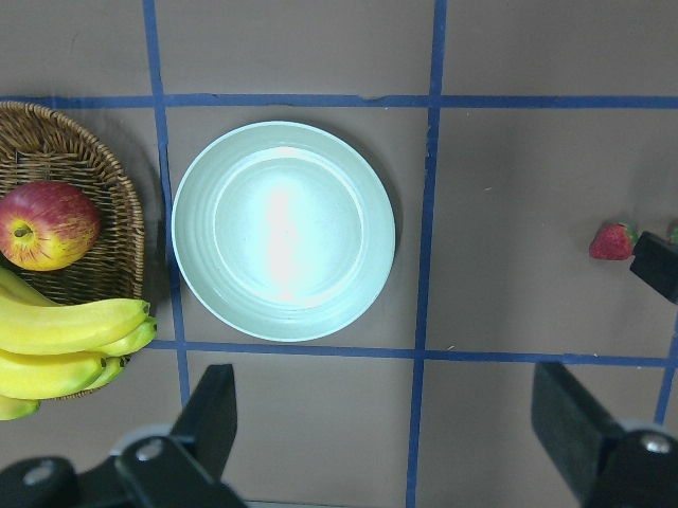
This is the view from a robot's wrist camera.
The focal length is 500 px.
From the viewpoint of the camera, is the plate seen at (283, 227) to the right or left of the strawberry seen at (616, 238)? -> left
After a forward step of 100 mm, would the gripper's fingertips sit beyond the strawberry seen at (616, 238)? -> no
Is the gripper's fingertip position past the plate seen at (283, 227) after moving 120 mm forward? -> no
